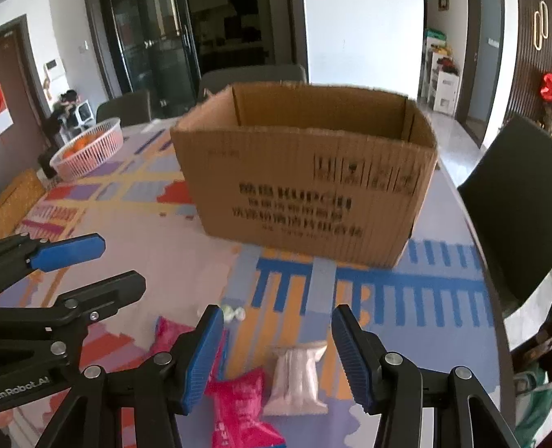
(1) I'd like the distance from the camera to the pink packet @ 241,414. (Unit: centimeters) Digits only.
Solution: 14
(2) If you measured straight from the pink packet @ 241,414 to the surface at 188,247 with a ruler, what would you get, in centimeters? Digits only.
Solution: 21
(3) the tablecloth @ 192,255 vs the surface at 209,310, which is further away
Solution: tablecloth @ 192,255
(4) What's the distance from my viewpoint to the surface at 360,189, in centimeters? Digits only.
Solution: 19
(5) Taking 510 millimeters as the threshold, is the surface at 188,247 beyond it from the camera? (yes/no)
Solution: No.
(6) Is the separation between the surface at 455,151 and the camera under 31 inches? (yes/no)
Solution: No.
